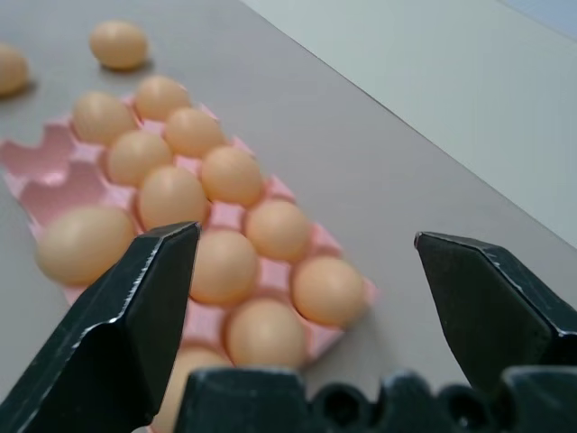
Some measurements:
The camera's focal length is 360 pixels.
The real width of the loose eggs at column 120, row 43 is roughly 52 mm.
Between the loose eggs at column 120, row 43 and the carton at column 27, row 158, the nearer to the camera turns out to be the carton.
